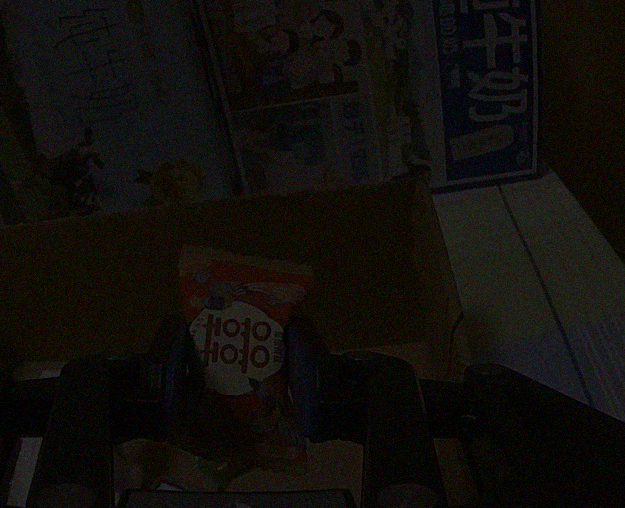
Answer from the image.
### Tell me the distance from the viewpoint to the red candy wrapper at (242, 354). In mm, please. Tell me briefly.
About 134 millimetres.

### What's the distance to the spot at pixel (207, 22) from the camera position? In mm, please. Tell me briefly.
The spot at pixel (207, 22) sits about 427 millimetres away.

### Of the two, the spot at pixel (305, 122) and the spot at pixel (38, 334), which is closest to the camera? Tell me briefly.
The spot at pixel (38, 334), I think.

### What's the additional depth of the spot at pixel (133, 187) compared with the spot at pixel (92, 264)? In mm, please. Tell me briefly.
Roughly 115 millimetres.

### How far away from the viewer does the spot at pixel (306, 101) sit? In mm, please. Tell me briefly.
The spot at pixel (306, 101) sits about 471 millimetres away.

